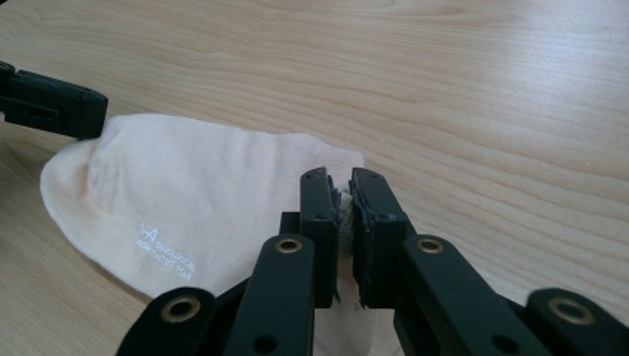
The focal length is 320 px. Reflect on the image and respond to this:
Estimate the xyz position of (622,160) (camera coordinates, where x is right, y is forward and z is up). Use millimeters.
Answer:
(144, 149, 8)

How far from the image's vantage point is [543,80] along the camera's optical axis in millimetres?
181

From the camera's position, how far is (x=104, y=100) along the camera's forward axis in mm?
178

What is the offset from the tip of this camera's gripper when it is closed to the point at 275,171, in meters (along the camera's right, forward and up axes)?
(-0.027, 0.041, 0.012)

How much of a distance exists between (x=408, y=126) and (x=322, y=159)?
0.192 feet

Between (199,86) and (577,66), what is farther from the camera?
(199,86)

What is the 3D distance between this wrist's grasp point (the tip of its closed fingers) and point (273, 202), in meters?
0.04

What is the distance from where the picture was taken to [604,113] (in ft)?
0.54

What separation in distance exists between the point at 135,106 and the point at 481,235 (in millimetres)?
232

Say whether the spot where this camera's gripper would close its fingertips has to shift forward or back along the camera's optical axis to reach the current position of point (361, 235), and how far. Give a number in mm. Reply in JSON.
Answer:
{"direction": "back", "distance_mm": 29}

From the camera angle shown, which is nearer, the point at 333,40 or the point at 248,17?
the point at 333,40

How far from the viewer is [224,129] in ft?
0.58

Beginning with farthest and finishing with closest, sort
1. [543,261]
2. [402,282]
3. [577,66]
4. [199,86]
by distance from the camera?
[199,86], [577,66], [543,261], [402,282]

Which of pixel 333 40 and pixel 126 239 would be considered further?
pixel 333 40

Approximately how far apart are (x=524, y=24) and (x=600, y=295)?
0.559 ft

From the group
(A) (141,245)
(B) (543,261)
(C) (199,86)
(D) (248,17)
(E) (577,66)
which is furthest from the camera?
(D) (248,17)

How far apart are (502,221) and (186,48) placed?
0.821 feet

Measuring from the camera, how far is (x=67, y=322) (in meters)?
0.15

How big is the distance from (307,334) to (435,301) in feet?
0.08

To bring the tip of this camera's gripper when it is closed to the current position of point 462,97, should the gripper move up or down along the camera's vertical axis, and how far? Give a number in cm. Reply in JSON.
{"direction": "up", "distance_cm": 5.5}

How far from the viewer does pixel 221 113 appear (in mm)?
209

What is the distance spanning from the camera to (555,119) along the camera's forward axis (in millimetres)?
167

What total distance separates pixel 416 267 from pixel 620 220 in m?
0.13

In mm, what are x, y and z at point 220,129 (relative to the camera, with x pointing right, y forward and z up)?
(-51, 178, 27)

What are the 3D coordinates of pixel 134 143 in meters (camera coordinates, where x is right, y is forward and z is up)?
(-0.098, 0.176, 0.020)

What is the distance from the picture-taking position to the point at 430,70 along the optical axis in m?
0.20

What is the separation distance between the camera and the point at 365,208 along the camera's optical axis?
0.274 feet
